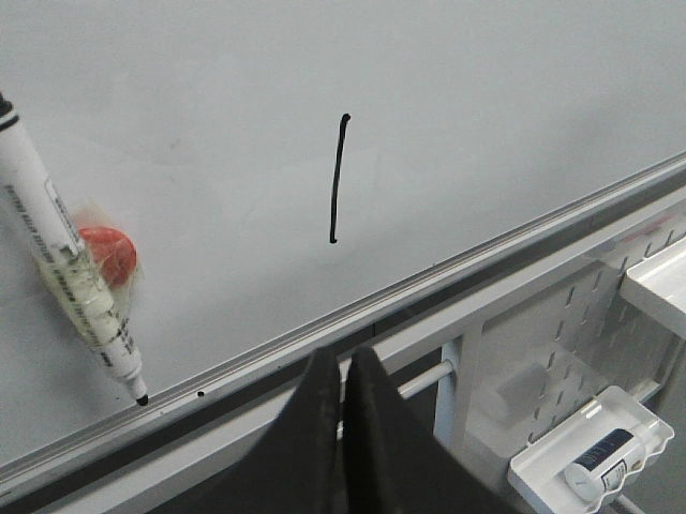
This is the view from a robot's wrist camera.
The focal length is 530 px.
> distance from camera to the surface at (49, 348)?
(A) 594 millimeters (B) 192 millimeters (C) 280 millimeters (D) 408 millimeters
(B)
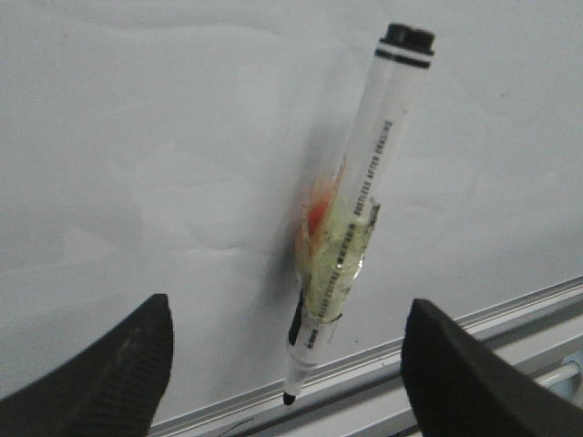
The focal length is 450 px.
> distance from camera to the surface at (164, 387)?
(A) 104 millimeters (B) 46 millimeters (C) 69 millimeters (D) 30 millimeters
(A)
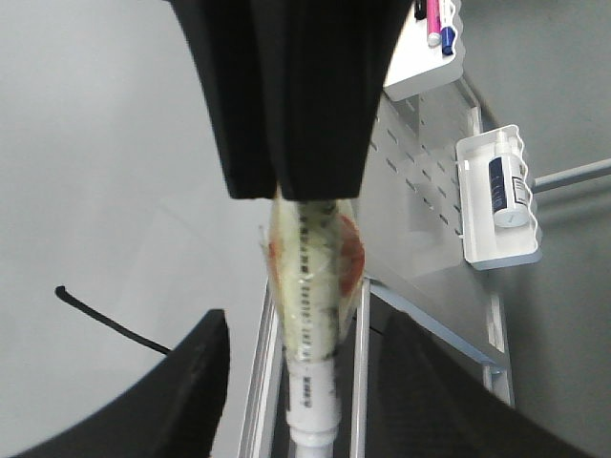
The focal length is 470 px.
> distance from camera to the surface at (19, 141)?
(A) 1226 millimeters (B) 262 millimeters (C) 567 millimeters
(B)
